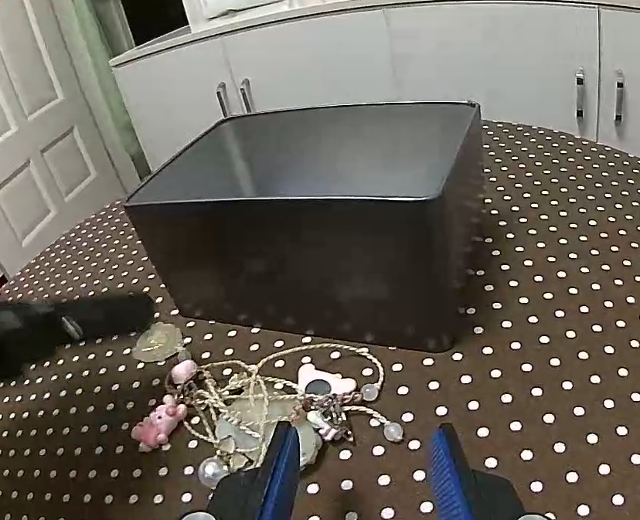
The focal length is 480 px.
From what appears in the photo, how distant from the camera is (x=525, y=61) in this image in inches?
28.28

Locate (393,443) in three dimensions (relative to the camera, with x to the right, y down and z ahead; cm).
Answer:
(2.4, 6.1, 15.1)

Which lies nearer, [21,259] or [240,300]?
[240,300]

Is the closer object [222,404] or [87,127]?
[222,404]

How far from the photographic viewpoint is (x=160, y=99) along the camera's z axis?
1129 millimetres

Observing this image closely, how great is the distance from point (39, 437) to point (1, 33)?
1.992 m

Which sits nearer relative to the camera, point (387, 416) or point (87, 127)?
point (387, 416)

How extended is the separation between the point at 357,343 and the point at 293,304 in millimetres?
31

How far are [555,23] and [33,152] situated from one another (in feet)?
6.126

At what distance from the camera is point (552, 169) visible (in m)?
0.270

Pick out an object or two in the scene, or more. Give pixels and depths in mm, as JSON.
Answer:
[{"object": "dark metal box", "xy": [318, 271], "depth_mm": 177}, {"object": "pale disc pendant", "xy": [159, 344], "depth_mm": 220}, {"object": "round table", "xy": [634, 356], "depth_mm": 150}]

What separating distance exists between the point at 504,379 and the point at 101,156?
2.285 metres

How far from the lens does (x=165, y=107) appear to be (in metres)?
1.139

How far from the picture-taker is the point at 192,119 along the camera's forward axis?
3.705 ft

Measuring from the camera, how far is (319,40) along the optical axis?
0.869m

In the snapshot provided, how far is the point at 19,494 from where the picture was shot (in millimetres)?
164

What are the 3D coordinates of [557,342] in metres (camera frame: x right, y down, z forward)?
(0.091, 0.030, 0.166)

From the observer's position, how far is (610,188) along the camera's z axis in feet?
0.791
